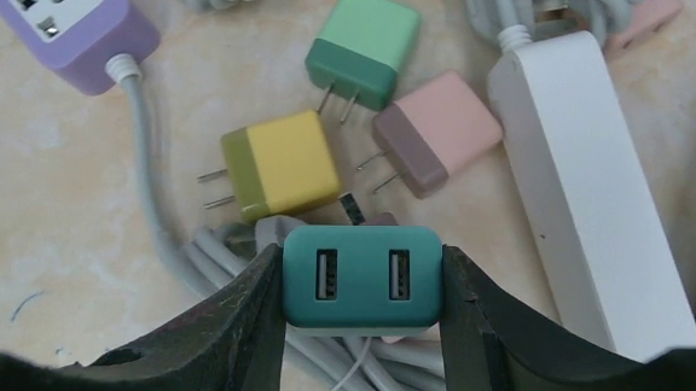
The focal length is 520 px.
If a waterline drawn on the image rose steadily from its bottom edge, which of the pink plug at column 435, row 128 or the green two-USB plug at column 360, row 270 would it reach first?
the green two-USB plug
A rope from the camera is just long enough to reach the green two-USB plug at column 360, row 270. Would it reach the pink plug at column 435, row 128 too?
no
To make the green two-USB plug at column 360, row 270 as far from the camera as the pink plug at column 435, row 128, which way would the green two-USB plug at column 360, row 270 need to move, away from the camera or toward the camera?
away from the camera
